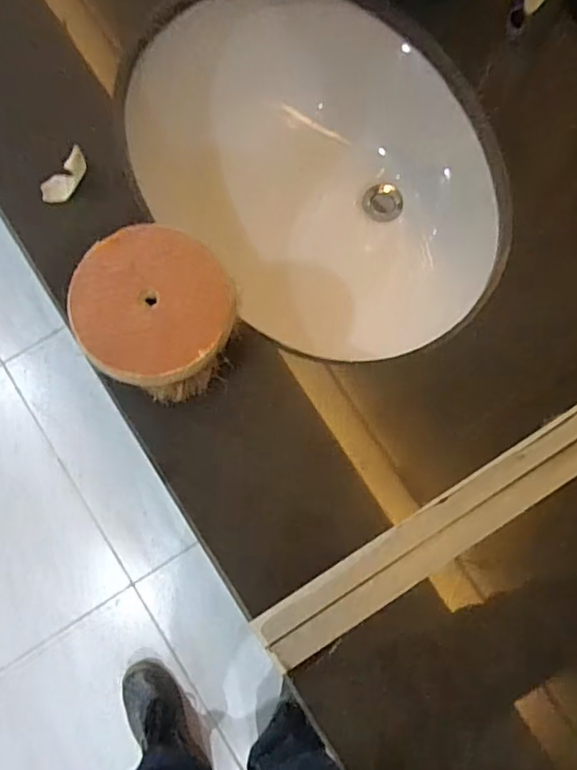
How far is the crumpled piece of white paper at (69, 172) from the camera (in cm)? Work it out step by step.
Edge pixels: (83, 154), (43, 202)
Physical size: about 5.9 cm
Size in pixels = sqrt((83 - 43)^2 + (202 - 154)^2) = 62 px
Focal length: about 570 px
Depth = focal length * physical size / size in pixels = 570 * 5.9 / 62 = 54.2 cm
